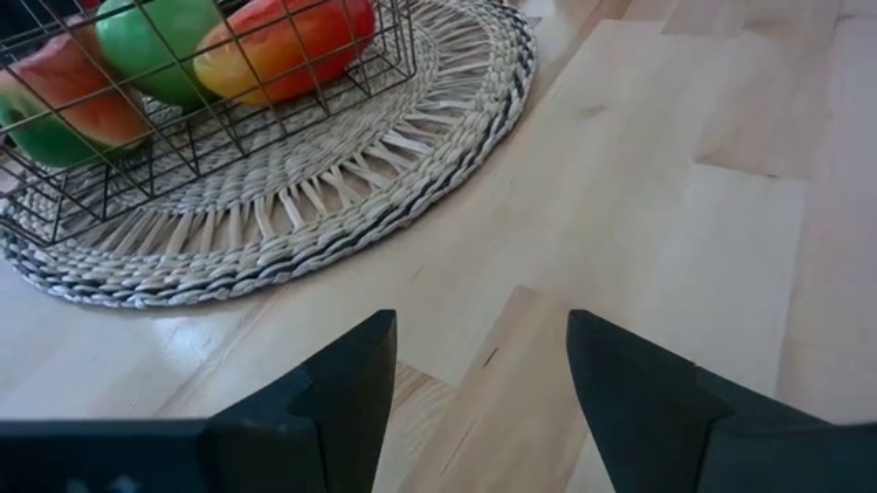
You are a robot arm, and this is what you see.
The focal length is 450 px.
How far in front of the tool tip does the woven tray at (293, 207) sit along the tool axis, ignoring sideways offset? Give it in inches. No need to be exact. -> ~5 in.
